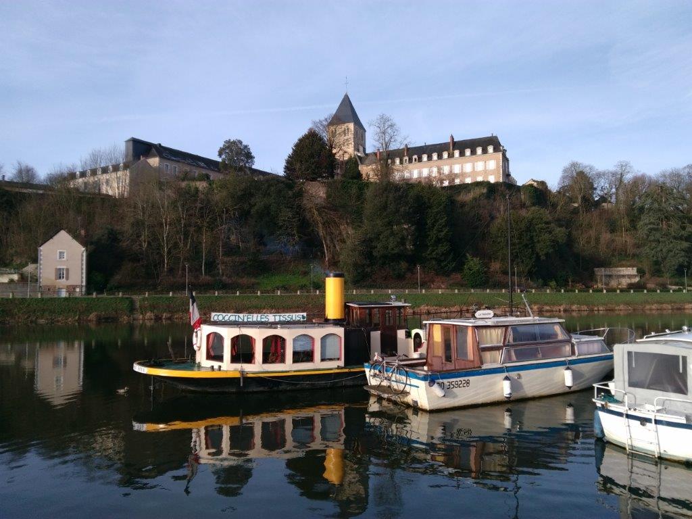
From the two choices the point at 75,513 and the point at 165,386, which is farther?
the point at 165,386

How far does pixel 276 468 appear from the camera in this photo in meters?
9.94

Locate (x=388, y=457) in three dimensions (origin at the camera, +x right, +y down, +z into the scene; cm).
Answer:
(93, 431, 1048)

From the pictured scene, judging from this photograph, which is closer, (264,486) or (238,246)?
(264,486)

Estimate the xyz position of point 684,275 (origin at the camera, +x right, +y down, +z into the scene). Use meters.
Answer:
(42.87, 2.01, 60.88)

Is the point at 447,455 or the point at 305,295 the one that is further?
the point at 305,295

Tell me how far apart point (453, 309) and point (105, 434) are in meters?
38.5

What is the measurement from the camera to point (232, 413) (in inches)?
556

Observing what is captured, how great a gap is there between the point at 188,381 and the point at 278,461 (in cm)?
635

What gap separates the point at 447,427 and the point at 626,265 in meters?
65.0

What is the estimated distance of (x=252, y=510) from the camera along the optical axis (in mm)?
8117

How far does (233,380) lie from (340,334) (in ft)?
13.2

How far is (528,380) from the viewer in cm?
1492

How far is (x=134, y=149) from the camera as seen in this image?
74625 millimetres

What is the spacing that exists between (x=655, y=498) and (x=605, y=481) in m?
0.93

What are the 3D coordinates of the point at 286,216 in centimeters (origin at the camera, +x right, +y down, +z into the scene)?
(-731, -530, 5947)

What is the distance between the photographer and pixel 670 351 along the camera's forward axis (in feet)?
32.9

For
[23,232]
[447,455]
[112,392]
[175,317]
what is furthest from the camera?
[23,232]

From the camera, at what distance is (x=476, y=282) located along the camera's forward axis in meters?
55.0

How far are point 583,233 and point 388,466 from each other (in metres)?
68.7

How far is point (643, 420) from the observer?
9672 millimetres

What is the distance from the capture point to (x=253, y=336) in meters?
16.4

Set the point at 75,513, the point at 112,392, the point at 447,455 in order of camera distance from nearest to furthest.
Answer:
1. the point at 75,513
2. the point at 447,455
3. the point at 112,392
